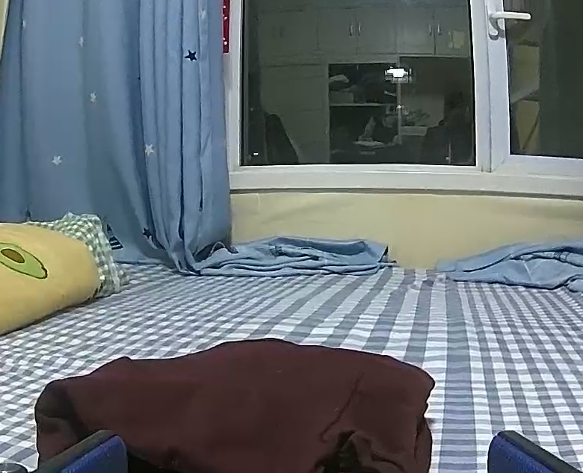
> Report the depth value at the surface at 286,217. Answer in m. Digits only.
1.742
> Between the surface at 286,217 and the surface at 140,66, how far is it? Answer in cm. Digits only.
68.3
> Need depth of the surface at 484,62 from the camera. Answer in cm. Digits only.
165.4
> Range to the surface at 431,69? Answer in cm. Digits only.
173.5
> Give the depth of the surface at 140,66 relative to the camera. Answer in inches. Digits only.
66.6
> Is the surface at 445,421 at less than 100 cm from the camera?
yep
